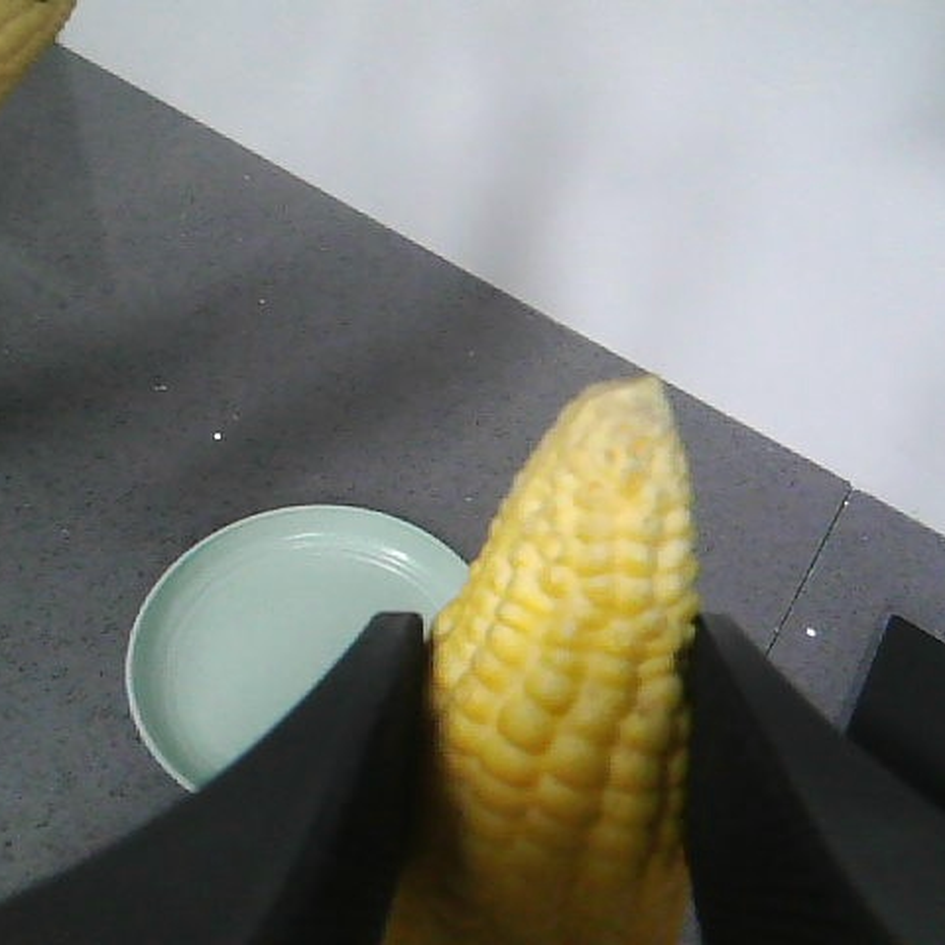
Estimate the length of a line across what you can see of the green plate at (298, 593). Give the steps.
True size ≈ 18.6 cm
Edge pixels: (130, 714), (402, 520)
Size in the image = √((402 − 130)² + (714 − 520)²) = 334 px
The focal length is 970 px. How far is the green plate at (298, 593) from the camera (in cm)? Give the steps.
Depth = focal length × true size ÷ size in the image = 970 × 18.6 ÷ 334 = 54.0 cm
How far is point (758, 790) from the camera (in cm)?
8.5
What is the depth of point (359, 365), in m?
0.730
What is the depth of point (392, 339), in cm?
75.8
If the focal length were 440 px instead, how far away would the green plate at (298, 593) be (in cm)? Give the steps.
Depth = focal length × true size ÷ size in the image = 440 × 18.6 ÷ 334 = 24.5 cm
